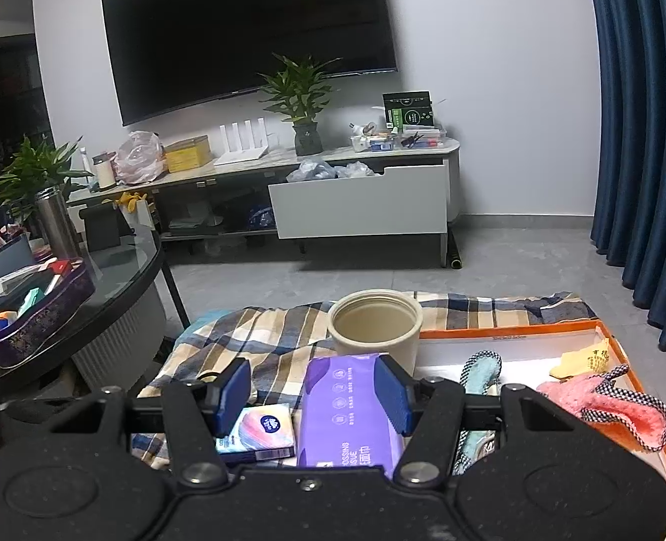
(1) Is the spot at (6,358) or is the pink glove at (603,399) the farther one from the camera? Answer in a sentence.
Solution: The spot at (6,358) is more distant.
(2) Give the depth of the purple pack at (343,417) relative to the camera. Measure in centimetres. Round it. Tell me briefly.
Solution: 24 centimetres, roughly.
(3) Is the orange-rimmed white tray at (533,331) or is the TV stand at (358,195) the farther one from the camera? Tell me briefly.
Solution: the TV stand
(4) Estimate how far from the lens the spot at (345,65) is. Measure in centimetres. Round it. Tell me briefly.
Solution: Around 137 centimetres.
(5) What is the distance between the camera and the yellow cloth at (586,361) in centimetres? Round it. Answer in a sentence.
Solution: The camera is 31 centimetres from the yellow cloth at (586,361).
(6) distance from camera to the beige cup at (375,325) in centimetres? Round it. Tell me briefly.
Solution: Roughly 38 centimetres.
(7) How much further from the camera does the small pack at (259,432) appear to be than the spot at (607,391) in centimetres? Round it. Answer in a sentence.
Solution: Depth difference is 11 centimetres.
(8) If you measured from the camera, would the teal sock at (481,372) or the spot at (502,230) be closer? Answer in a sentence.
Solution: That would be the teal sock at (481,372).
